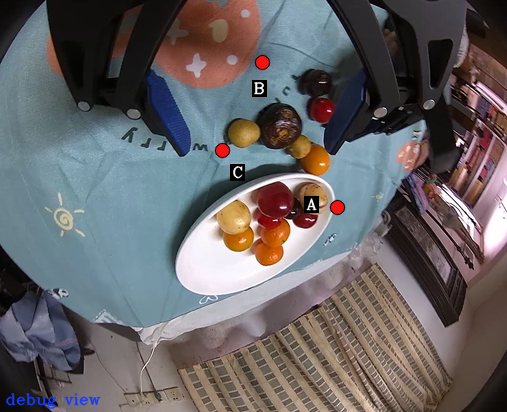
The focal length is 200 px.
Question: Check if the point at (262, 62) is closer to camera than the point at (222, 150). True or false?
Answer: true

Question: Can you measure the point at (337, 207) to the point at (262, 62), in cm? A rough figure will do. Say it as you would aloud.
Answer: thirty-three centimetres

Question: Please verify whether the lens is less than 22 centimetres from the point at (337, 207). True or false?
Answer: false

